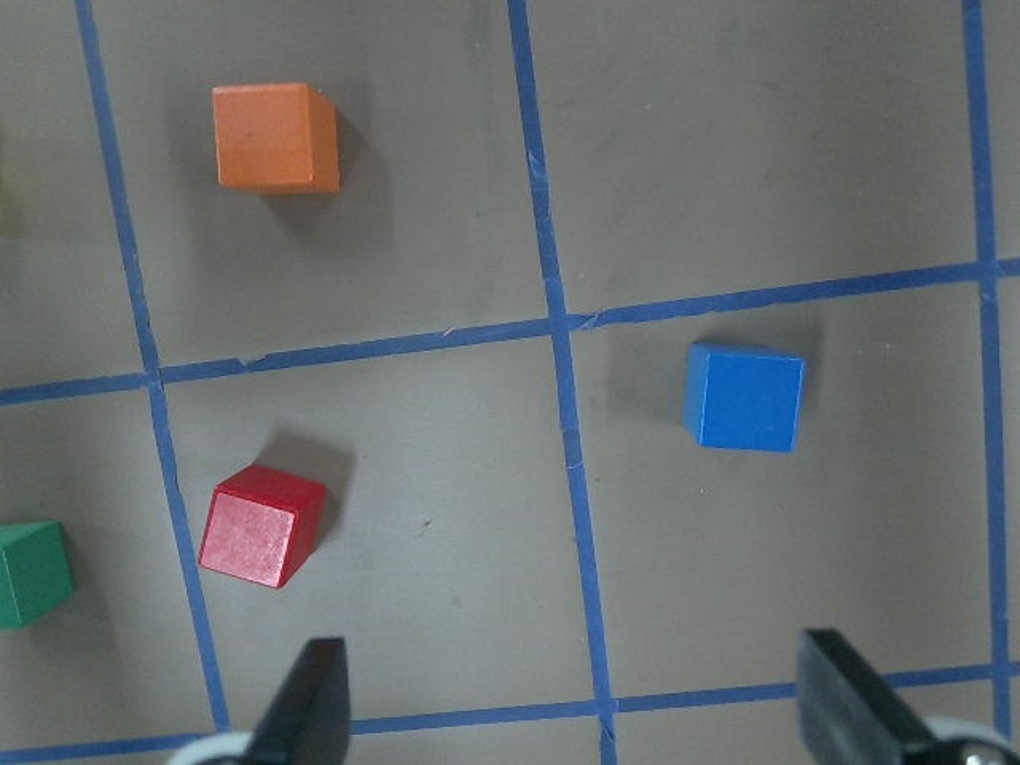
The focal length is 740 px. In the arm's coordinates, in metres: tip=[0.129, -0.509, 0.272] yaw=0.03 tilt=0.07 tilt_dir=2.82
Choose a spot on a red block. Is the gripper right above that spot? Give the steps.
Red block: pixel (263, 510)
Where the gripper would land: (566, 439)
Error right in the picture ≈ -0.164 m
Error up in the picture ≈ -0.029 m
Picture right, in the arm's axes = (cos(yaw), sin(yaw)) = (cos(0.03), sin(0.03)) = (1.000, 0.030)
Picture up, in the arm's axes = (-sin(yaw), cos(yaw)) = (-0.030, 1.000)
Move = error right × picture right + error up × picture up = -0.164 × (1.000, 0.030) + (-0.029) × (-0.030, 1.000) = (-0.163, -0.034) m
Target = tip + move = (0.129, -0.509) + (-0.163, -0.034) = (-0.034, -0.543) m
Length of the move = √((-0.163)² + (-0.034)²) = 0.167 m
Lined up (within 0.02 m)? 0.167 ≥ 0.02, so no
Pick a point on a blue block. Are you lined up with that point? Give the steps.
Blue block: pixel (741, 405)
Where the gripper would land: (566, 439)
Error right in the picture ≈ 0.088 m
Error up in the picture ≈ 0.025 m
Picture right, in the arm's axes = (cos(yaw), sin(yaw)) = (cos(0.03), sin(0.03)) = (1.000, 0.030)
Picture up, in the arm's axes = (-sin(yaw), cos(yaw)) = (-0.030, 1.000)
Move = error right × picture right + error up × picture up = 0.088 × (1.000, 0.030) + 0.025 × (-0.030, 1.000) = (0.087, 0.028) m
Target = tip + move = (0.129, -0.509) + (0.087, 0.028) = (0.216, -0.481) m
Length of the move = √(0.087² + 0.028²) = 0.091 m
Lined up (within 0.02 m)? 0.091 ≥ 0.02, so no
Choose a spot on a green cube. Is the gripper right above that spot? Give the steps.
Green cube: pixel (37, 582)
Where the gripper would land: (566, 439)
Error right in the picture ≈ -0.315 m
Error up in the picture ≈ -0.079 m
Picture right, in the arm's axes = (cos(yaw), sin(yaw)) = (cos(0.03), sin(0.03)) = (1.000, 0.030)
Picture up, in the arm's axes = (-sin(yaw), cos(yaw)) = (-0.030, 1.000)
Move = error right × picture right + error up × picture up = -0.315 × (1.000, 0.030) + (-0.079) × (-0.030, 1.000) = (-0.313, -0.088) m
Target = tip + move = (0.129, -0.509) + (-0.313, -0.088) = (-0.184, -0.597) m
Length of the move = √((-0.313)² + (-0.088)²) = 0.325 m
Lined up (within 0.02 m)? 0.325 ≥ 0.02, so no
